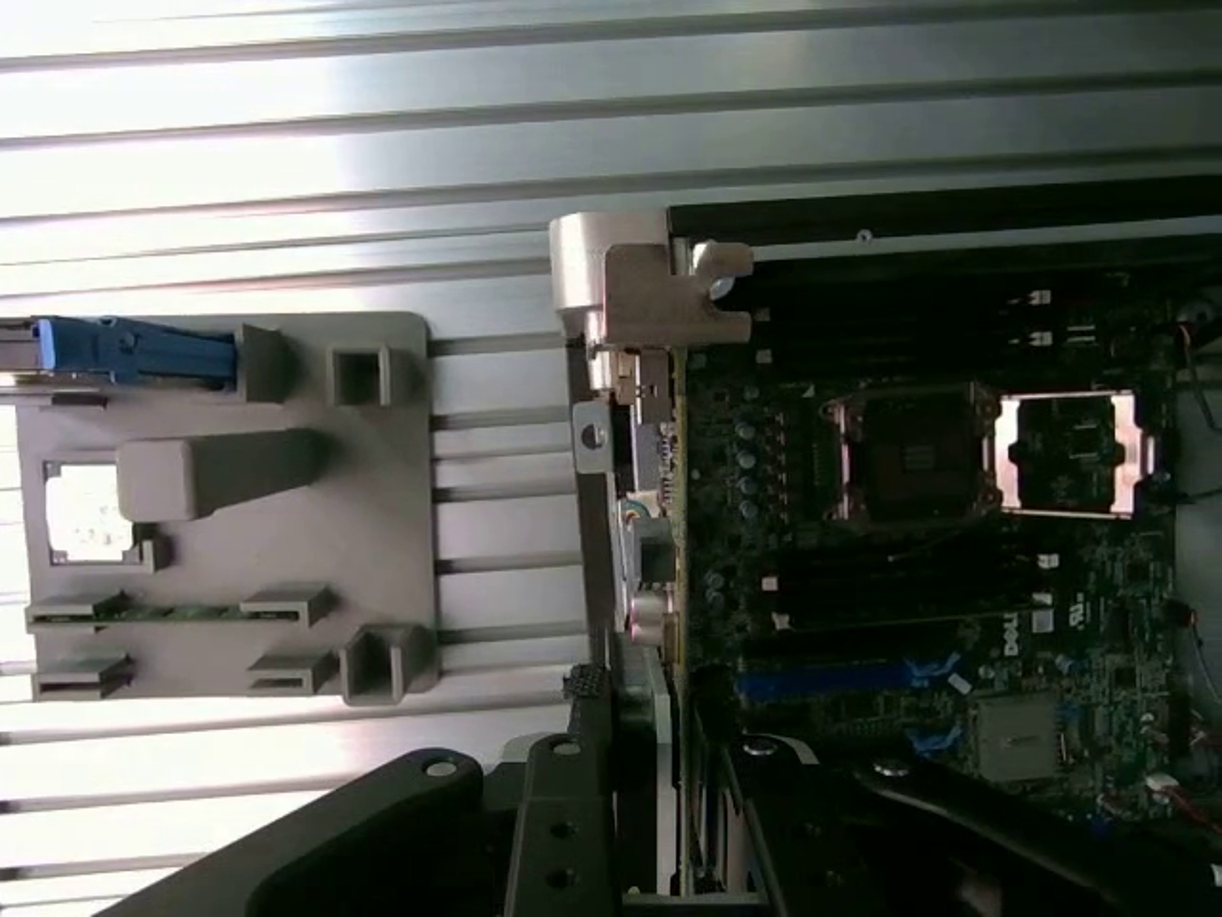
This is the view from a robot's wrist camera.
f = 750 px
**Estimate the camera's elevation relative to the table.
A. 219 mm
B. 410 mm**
B

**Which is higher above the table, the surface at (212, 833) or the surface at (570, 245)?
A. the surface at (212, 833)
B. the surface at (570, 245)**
B

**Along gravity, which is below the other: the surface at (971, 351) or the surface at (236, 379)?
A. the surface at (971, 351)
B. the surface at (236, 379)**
A

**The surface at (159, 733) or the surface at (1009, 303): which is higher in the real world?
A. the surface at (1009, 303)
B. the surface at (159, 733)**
A

